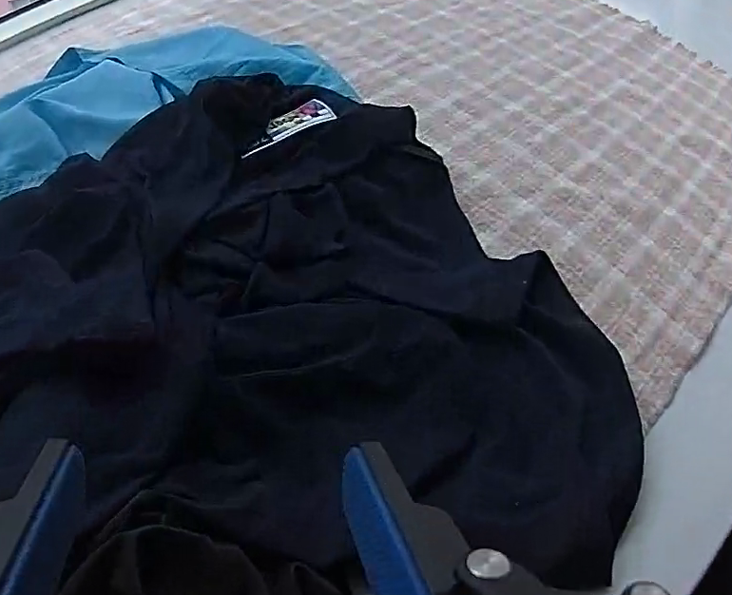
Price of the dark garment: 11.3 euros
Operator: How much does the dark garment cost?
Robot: 11.3 euros
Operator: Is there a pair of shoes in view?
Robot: No, there are no shoes in view.
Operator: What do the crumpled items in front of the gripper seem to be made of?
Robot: They seem to be made of soft fabric.
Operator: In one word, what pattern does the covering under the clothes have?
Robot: Checkered
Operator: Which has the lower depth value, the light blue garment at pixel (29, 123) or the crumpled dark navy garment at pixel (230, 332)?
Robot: crumpled dark navy garment
